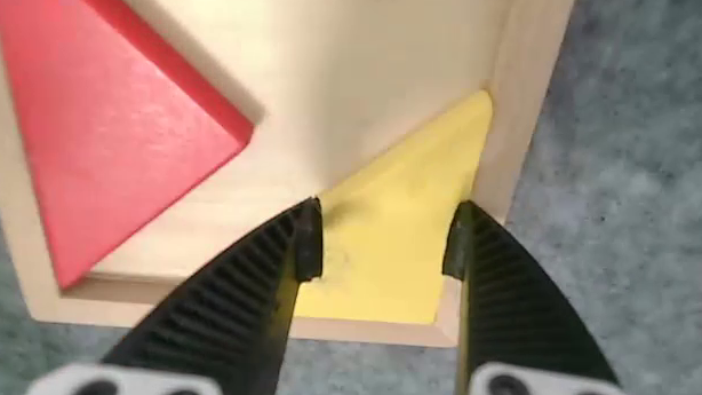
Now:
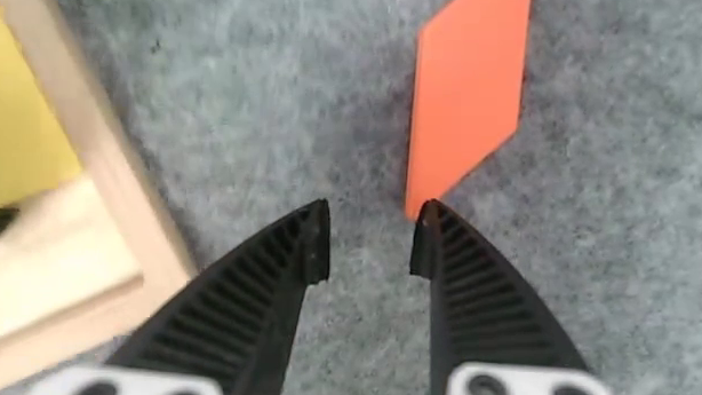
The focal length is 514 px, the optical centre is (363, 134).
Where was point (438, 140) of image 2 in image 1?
out of view
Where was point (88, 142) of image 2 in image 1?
hidden
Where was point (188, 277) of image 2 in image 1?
hidden
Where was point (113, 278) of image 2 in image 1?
hidden
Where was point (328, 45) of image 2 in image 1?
out of view
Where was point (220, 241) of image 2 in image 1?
hidden
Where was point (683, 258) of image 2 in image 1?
out of view
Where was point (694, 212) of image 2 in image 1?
out of view
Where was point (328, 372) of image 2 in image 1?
out of view
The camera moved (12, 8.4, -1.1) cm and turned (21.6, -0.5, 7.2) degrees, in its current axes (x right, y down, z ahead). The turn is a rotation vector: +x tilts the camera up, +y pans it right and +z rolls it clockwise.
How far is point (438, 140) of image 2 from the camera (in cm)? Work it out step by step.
In image 1: out of view, so can't triangulate
Estimated depth: about 12.9 cm
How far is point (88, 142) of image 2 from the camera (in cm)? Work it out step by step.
In image 1: hidden, so can't triangulate
Estimated depth: about 13.3 cm
